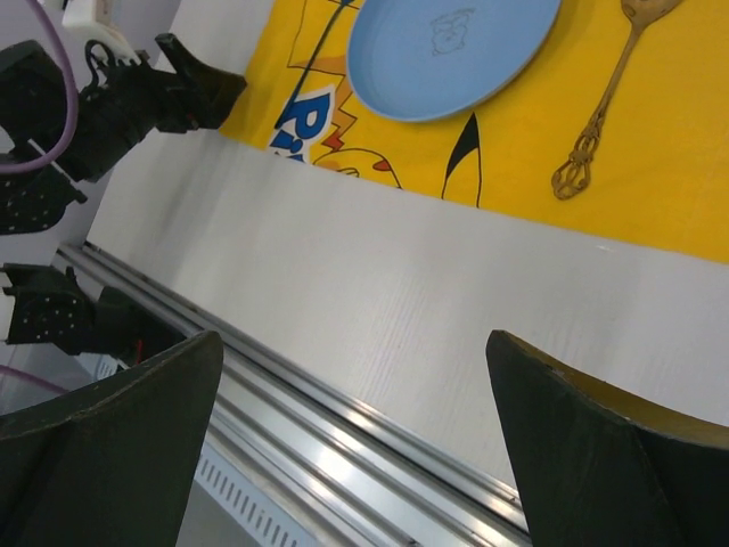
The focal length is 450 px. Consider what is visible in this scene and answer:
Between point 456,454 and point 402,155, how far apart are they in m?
0.255

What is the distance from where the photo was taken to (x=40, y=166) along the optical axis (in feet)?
1.277

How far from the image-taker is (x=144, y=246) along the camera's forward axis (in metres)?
0.609

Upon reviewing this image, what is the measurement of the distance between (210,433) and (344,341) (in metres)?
0.186

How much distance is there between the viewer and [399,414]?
35.5 cm

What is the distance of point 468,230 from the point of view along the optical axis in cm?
35.7

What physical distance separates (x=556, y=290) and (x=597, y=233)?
1.86 inches

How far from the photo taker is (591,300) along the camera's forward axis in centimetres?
29.8

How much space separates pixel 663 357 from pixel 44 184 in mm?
508

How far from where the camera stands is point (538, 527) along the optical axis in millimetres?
108

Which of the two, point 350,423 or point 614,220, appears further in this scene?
point 350,423

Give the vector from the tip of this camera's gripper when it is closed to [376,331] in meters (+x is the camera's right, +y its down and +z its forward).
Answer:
(0.014, 0.026, 0.234)

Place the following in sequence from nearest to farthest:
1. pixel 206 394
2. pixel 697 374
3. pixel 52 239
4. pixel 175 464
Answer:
1. pixel 175 464
2. pixel 206 394
3. pixel 697 374
4. pixel 52 239

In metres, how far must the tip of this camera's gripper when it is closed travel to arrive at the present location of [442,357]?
0.211

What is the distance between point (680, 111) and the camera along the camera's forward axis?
0.958 ft

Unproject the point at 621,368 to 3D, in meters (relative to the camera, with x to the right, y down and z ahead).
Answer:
(0.163, 0.058, 0.280)

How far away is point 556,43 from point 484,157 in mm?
103

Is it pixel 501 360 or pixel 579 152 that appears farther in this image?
pixel 579 152

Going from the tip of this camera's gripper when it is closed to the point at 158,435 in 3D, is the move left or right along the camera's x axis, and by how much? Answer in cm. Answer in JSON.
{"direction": "left", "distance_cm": 4.4}

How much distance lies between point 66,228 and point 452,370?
0.727m

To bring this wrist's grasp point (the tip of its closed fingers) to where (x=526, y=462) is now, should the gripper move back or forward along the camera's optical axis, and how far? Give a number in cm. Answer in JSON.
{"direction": "back", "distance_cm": 3.4}

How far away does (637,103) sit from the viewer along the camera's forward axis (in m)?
0.308

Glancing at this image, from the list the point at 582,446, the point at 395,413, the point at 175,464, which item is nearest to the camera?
the point at 582,446

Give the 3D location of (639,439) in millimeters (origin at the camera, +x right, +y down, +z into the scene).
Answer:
(43, 26, 70)

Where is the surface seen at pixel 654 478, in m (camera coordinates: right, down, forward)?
(0.043, 0.030, 0.066)

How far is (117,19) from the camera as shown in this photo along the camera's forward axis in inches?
28.03
